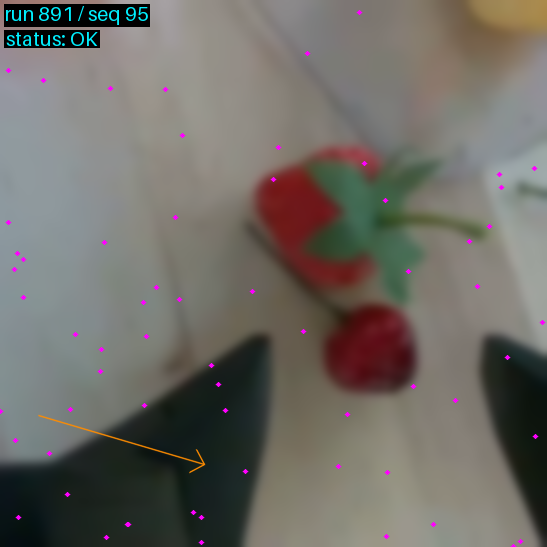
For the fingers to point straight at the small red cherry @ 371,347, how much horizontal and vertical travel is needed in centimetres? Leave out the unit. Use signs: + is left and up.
[+0.4, +0.1]
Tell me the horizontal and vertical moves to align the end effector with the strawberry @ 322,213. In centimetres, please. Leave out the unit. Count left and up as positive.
[+1.5, +3.1]
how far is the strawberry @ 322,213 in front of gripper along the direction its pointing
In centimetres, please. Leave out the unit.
0.6
